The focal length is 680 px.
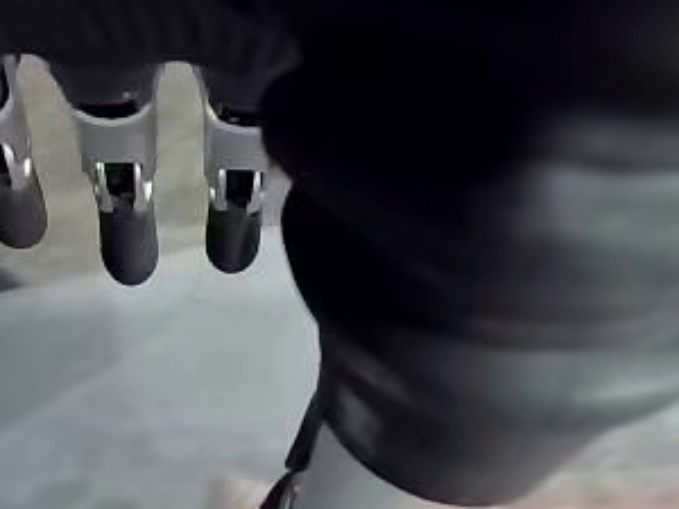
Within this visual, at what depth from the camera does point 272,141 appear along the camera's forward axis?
6.9cm

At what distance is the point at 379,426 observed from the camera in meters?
0.072

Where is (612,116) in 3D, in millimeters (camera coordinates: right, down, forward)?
(18, -9, 52)

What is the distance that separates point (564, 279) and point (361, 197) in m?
0.017

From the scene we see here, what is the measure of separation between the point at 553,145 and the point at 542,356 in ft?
0.064

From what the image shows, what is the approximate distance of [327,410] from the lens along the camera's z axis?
8.0 centimetres

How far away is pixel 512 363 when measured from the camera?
0.064m

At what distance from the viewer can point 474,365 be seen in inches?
2.51

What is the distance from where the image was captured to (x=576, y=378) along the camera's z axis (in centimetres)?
6.5

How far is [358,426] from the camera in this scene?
0.245 feet

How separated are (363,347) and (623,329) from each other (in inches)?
0.84

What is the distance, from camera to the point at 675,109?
0.051 m

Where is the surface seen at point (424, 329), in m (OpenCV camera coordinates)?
(0.007, 0.007, 0.063)

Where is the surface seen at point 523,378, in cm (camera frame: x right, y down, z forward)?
(1.6, 1.1, 6.4)

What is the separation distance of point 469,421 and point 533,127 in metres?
0.028

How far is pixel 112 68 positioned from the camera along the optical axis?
0.095 metres
